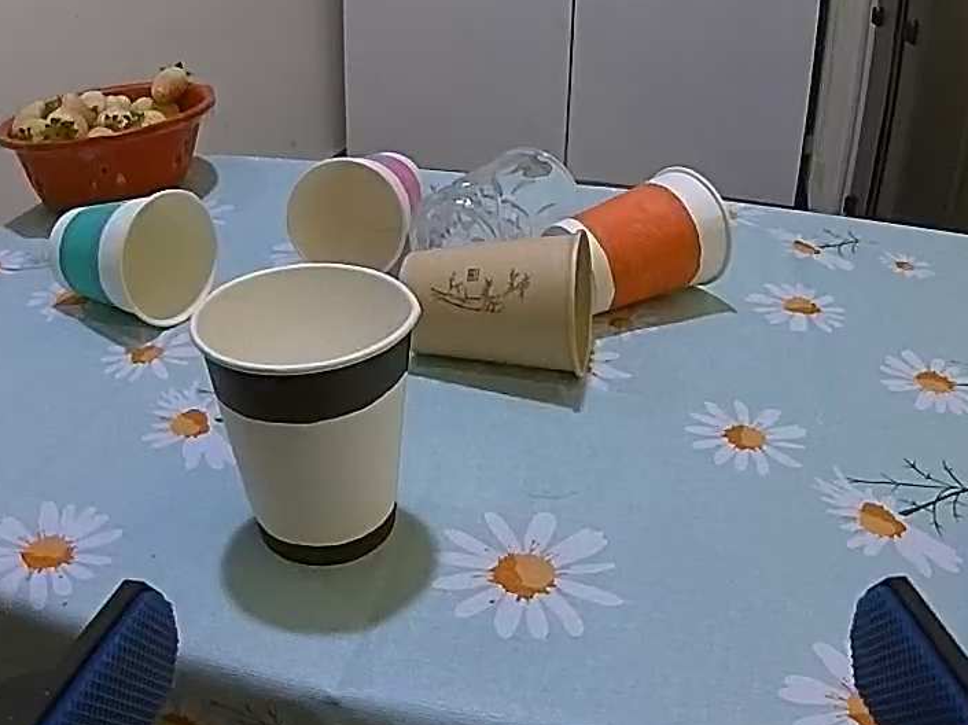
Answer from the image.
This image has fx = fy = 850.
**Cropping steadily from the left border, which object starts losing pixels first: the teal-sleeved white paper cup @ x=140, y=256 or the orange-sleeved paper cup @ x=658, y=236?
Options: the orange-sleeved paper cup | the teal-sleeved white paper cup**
the teal-sleeved white paper cup

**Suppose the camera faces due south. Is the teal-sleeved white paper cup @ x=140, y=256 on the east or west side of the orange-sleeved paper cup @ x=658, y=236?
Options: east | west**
east

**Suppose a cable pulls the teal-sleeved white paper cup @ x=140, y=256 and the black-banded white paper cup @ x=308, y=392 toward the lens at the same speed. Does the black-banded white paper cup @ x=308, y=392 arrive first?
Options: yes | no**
yes

